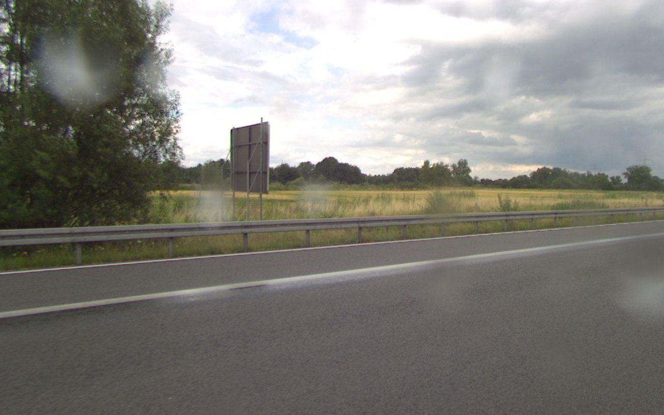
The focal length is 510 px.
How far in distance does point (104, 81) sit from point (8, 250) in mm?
4548

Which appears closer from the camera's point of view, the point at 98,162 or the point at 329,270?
the point at 329,270

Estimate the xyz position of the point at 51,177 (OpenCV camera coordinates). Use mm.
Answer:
(-6630, -687, 12059)

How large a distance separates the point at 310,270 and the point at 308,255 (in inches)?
91.3

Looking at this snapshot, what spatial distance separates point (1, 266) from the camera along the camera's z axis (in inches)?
408

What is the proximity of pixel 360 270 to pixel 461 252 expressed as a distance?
3.77 meters

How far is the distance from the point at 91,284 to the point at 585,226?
1969cm

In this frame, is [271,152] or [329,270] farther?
[271,152]

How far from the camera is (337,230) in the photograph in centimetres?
1843

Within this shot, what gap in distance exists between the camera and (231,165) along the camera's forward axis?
20336 mm

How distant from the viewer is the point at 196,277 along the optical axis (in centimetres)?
880

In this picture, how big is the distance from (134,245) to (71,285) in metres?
4.51

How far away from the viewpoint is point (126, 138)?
13.5 metres

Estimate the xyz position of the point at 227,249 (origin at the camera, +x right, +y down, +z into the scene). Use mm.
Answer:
(-2715, 1040, 13279)

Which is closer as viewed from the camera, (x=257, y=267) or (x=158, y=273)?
(x=158, y=273)

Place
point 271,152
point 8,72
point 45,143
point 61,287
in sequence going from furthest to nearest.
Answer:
point 271,152, point 8,72, point 45,143, point 61,287

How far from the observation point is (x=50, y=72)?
1160cm

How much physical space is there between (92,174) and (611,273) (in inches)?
444

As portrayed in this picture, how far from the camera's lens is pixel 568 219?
83.7 ft

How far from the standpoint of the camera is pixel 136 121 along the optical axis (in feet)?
50.7

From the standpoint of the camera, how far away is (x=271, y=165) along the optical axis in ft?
57.0

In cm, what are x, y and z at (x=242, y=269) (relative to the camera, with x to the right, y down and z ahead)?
(-166, 112, 954)

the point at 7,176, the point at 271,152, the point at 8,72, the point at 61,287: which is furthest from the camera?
the point at 271,152
